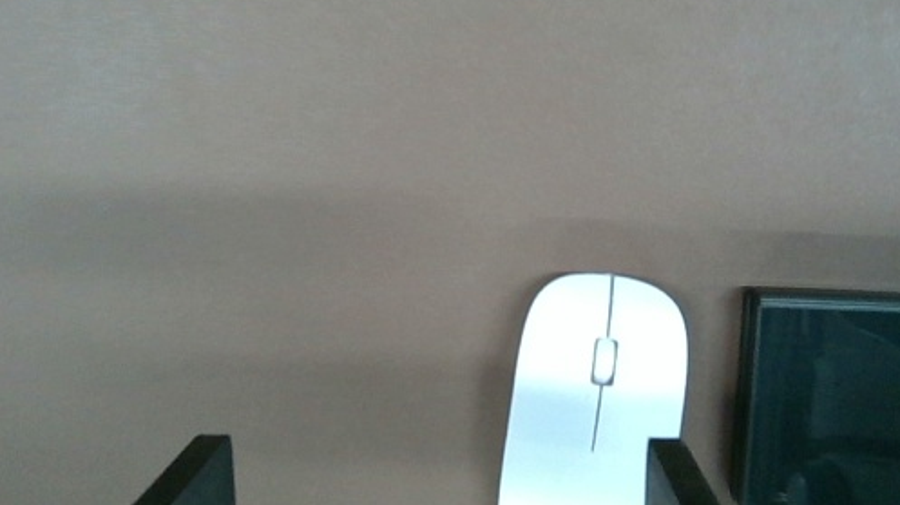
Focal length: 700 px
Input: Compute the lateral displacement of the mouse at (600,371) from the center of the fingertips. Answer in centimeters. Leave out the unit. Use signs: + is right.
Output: +4.8
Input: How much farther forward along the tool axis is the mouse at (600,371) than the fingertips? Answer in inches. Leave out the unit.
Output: 2.6
